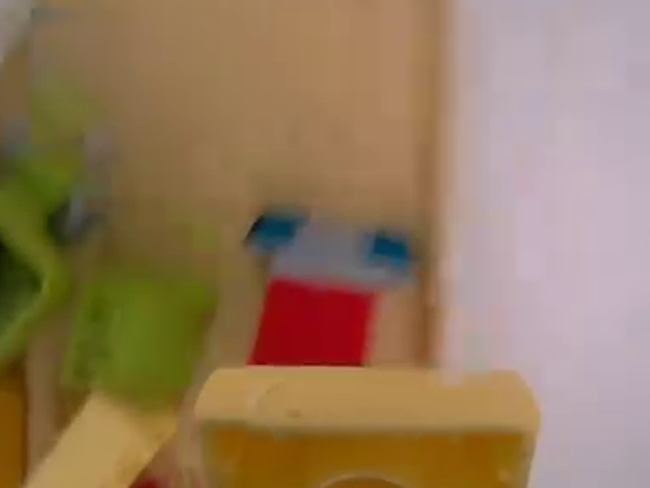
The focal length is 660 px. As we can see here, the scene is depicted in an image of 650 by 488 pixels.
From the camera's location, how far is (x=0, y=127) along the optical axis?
21.5cm

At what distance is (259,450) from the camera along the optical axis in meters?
0.062

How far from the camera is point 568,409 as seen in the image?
20.3 cm

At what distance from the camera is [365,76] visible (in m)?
0.197

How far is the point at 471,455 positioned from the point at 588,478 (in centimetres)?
17.1

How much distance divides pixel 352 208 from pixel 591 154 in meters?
0.073

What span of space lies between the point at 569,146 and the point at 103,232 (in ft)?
0.484

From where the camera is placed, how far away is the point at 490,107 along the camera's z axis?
19.5cm

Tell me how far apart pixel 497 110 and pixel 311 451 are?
155 mm

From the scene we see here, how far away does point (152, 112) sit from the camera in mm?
208

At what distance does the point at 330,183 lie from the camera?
0.664ft

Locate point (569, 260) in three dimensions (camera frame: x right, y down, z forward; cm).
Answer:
(7.5, 0.5, 19.7)

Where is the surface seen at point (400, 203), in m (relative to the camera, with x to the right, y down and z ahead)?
(0.023, -0.012, 0.200)

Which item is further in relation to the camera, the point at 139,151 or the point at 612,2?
the point at 139,151

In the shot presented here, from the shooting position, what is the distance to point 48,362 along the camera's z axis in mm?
225

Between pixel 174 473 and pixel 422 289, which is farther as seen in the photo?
pixel 174 473

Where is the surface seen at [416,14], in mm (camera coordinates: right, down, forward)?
(27, -66, 193)

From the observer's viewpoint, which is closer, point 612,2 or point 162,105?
point 612,2

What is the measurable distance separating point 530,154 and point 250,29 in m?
0.091

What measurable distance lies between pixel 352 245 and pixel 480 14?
77mm

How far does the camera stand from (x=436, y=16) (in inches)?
7.57
